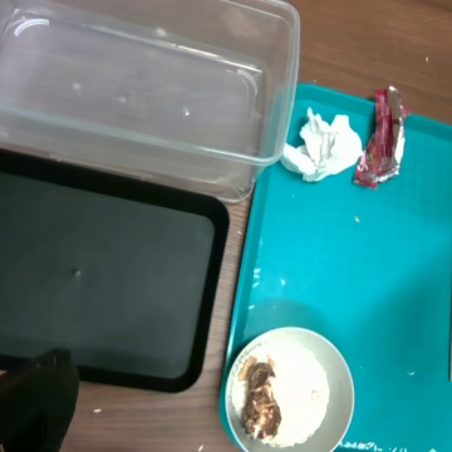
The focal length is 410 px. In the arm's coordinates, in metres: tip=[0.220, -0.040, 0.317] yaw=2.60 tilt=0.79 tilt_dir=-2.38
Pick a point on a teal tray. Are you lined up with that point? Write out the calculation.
Teal tray: at (349, 255)
Going straight down, the gripper lands at: (184, 355)
Offset right in the image ~ 0.176 m
Offset up in the image ~ 0.111 m
Image right, in the arm's axes = (cos(yaw), sin(yaw)) = (cos(2.60), sin(2.60)) = (-0.857, 0.516)
Image up, in the arm's axes = (-sin(yaw), cos(yaw)) = (-0.516, -0.857)
Move = offset right * image right + offset up * image up = 0.176 * (-0.857, 0.516) + 0.111 * (-0.516, -0.857) = (-0.208, -0.004) m
Goal = tip + move = (0.220, -0.040) + (-0.208, -0.004) = (0.012, -0.044) m
Distance to move = sqrt((-0.208)**2 + (-0.004)**2) = 0.208 m
Lined up (within 0.02 m)? 0.208 >= 0.02, so no
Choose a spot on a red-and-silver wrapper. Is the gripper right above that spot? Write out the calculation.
Red-and-silver wrapper: at (377, 168)
Going straight down, the gripper lands at: (184, 355)
Offset right in the image ~ 0.207 m
Offset up in the image ~ 0.213 m
Image right, in the arm's axes = (cos(yaw), sin(yaw)) = (cos(2.60), sin(2.60)) = (-0.857, 0.516)
Image up, in the arm's axes = (-sin(yaw), cos(yaw)) = (-0.516, -0.857)
Move = offset right * image right + offset up * image up = 0.207 * (-0.857, 0.516) + 0.213 * (-0.516, -0.857) = (-0.287, -0.076) m
Goal = tip + move = (0.220, -0.040) + (-0.287, -0.076) = (-0.067, -0.116) m
Distance to move = sqrt((-0.287)**2 + (-0.076)**2) = 0.297 m
Lined up (within 0.02 m)? 0.297 >= 0.02, so no
